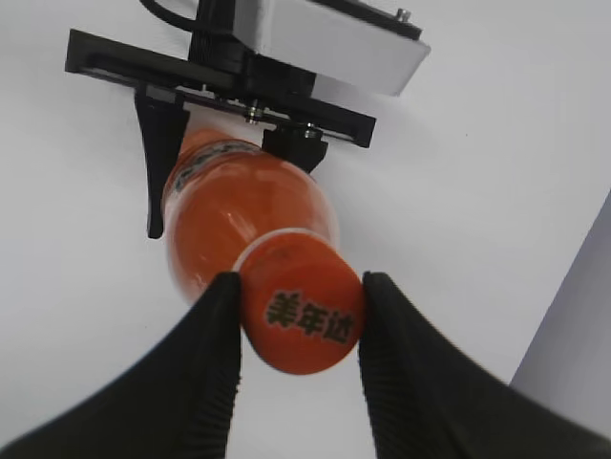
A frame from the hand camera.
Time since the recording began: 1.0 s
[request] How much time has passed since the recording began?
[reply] 1.0 s
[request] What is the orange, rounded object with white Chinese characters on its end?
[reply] A bottle-like container
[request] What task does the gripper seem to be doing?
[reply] Gripping or holding an object
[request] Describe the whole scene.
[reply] An orange, rounded container with white Chinese characters on its near end is in the middle of the view, against a plain pale grey surface. Black mechanical parts and a pale box-like piece are at the top, and two dark, blurry gripper fingers reach in from the bottom. A darker grey area fills the right edge.
